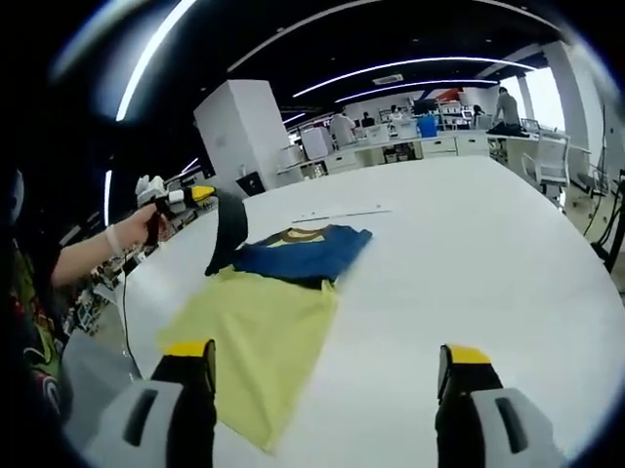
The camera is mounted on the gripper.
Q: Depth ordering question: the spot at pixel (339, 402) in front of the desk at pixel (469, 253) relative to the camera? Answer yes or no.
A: Yes.
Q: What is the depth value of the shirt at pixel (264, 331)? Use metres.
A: 0.249 m.
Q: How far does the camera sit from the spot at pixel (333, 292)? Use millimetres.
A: 282 mm.
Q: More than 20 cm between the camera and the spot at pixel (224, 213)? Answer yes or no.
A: Yes.
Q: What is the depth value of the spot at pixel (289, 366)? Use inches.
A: 7.6 in.
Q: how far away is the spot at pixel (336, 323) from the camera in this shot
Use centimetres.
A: 23.3 cm.
